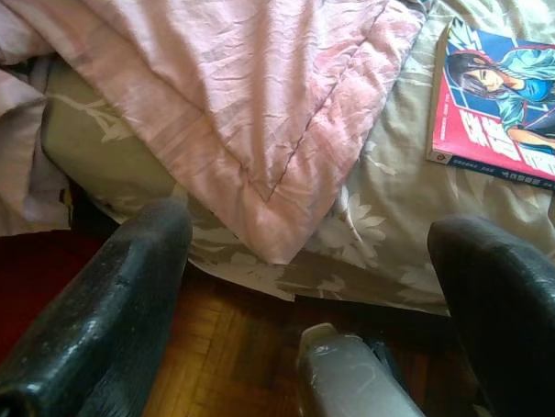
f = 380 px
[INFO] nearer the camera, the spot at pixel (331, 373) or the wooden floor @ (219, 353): the spot at pixel (331, 373)
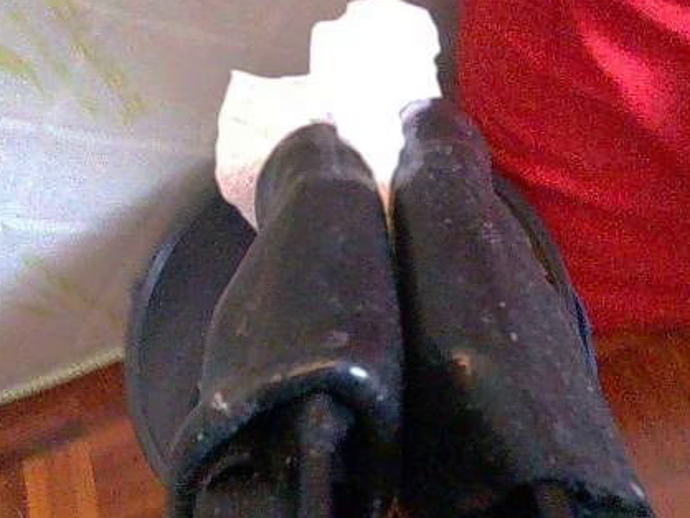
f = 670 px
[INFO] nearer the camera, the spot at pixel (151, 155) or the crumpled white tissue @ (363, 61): the crumpled white tissue @ (363, 61)
